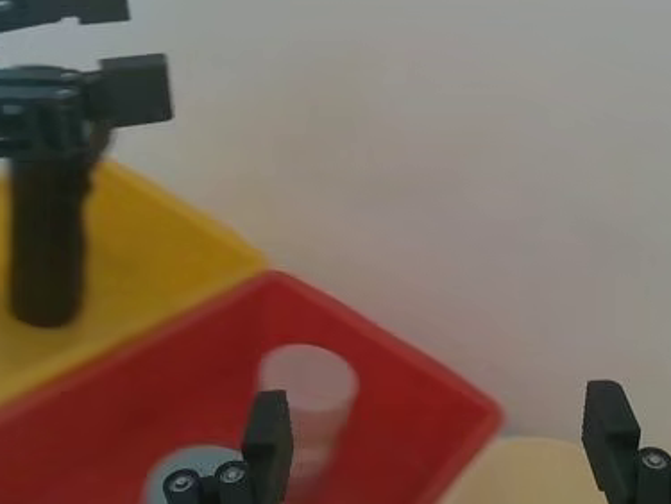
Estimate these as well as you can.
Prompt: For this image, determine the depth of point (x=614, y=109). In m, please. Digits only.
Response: 0.362

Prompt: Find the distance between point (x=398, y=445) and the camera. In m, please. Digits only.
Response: 0.410

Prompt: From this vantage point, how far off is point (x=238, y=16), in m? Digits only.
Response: 0.491

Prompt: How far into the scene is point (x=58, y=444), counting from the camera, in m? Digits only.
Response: 0.348

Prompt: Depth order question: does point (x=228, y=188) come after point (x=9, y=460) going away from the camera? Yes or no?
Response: Yes

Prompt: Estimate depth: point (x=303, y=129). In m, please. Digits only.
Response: 0.487

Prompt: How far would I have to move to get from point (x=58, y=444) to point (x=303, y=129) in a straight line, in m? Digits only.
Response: 0.250

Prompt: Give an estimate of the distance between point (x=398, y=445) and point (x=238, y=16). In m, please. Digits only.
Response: 0.305

